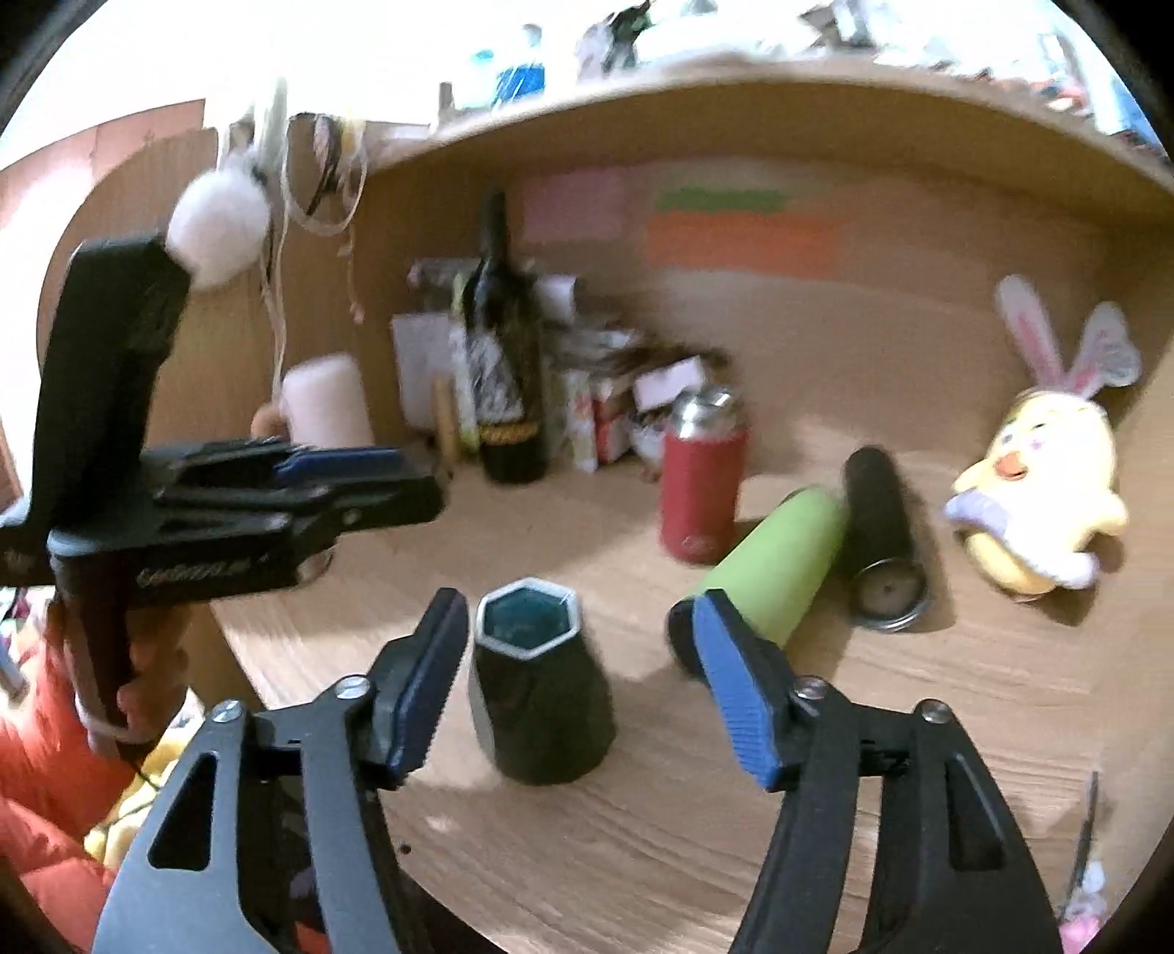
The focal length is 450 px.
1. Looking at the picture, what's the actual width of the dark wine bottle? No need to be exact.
Approximately 7 cm.
